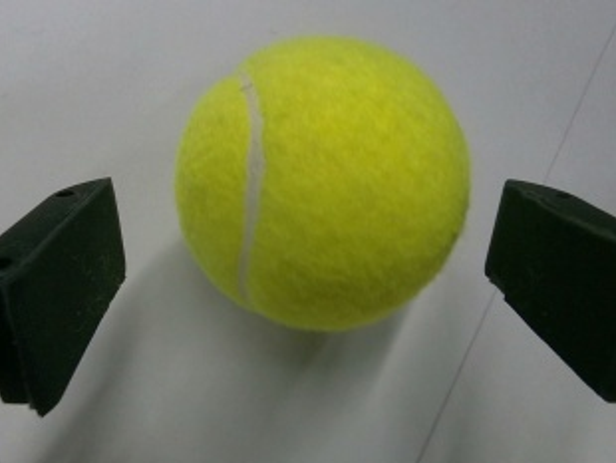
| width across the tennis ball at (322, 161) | 5.9 centimetres |
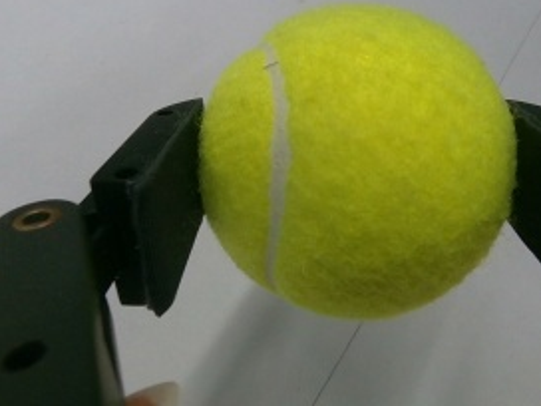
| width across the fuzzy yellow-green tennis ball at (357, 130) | 6.7 centimetres |
